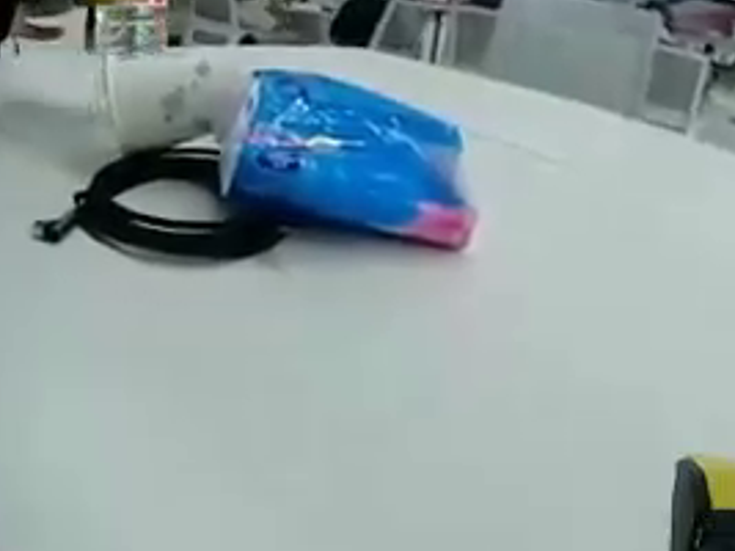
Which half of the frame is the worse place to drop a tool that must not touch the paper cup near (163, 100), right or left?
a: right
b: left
b

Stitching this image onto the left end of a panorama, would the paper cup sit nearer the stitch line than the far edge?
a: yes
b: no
b

